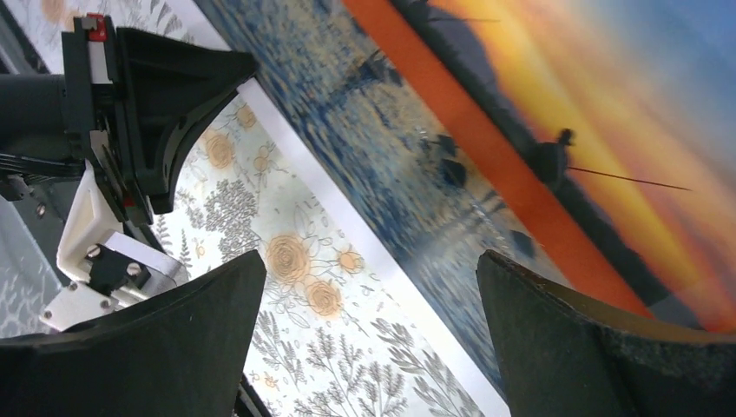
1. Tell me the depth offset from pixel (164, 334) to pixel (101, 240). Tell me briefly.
Looks like 9.2 cm.
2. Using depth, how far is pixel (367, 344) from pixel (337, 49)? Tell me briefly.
Around 20.9 cm.
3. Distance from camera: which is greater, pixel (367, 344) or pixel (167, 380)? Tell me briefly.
Pixel (367, 344) lies farther out.
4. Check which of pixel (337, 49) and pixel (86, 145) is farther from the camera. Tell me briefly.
Pixel (337, 49) is the farther one.
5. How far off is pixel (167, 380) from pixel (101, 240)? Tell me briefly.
It's about 12.4 cm.
